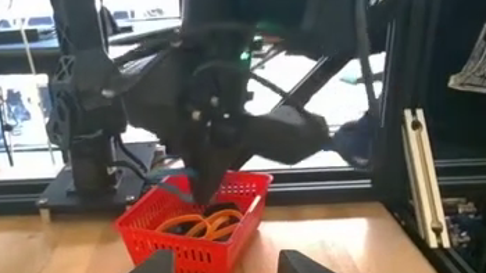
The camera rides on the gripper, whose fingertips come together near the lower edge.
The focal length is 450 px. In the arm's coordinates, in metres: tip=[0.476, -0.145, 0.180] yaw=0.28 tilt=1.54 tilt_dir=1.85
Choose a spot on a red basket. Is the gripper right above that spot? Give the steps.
Red basket: pixel (204, 257)
Where the gripper would land: below the image
Error right in the image ≈ 0.001 m
Error up in the image ≈ 0.240 m
Image right, in the arm's axes = (cos(yaw), sin(yaw)) = (cos(0.28), sin(0.28)) = (0.961, 0.276)
Image up, in the arm's axes = (-sin(yaw), cos(yaw)) = (-0.276, 0.961)
Move = error right × image right + error up × image up = 0.001 × (0.961, 0.276) + 0.240 × (-0.276, 0.961) = (-0.065, 0.231) m
Goal = tip + move = (0.476, -0.145) + (-0.065, 0.231) = (0.411, 0.086) m
Length of the move = √((-0.065)² + 0.231²) = 0.240 m
Lined up (within 0.02 m)? 0.240 ≥ 0.02, so no
